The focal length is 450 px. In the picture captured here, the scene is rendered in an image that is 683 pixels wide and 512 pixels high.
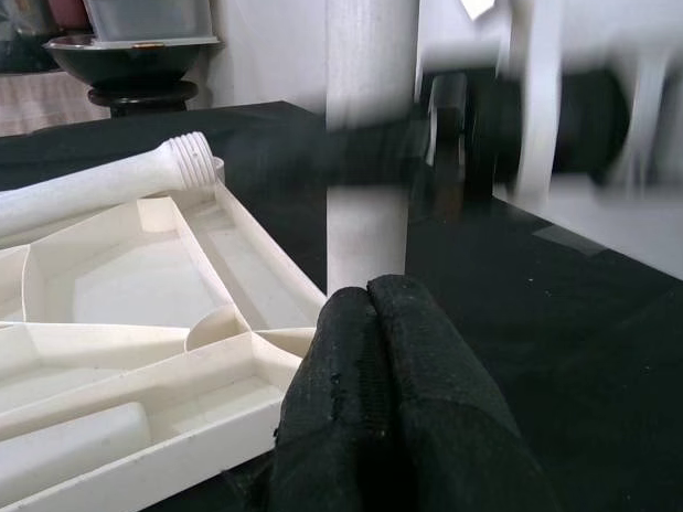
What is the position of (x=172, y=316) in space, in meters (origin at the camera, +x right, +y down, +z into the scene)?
(-0.114, 0.041, 0.305)

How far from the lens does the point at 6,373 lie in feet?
0.832

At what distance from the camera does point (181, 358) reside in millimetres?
227

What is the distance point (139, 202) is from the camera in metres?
0.395

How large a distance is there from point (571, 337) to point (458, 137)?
225 mm

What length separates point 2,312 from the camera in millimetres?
312

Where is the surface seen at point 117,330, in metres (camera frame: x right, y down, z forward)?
(-0.121, 0.040, 0.244)

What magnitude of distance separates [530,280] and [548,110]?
0.830 feet

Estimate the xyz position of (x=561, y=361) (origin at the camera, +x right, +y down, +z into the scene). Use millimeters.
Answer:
(145, 70, 297)

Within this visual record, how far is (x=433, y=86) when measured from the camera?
16.4 cm

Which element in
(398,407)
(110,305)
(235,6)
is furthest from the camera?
(235,6)

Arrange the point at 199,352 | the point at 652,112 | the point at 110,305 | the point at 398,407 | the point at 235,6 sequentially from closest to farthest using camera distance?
the point at 398,407 < the point at 652,112 < the point at 199,352 < the point at 110,305 < the point at 235,6

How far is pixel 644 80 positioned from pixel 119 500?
9.84 inches

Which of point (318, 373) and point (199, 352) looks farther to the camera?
point (199, 352)

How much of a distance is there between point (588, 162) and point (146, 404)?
0.223 meters

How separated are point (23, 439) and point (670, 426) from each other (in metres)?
0.327

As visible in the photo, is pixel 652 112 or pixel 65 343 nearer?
pixel 652 112

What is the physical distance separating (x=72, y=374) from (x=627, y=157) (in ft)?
0.953

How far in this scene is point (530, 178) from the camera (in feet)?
0.529

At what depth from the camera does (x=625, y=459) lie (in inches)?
9.24

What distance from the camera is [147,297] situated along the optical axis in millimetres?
326

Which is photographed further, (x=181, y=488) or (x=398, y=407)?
(x=181, y=488)

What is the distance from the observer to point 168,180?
38.2 centimetres
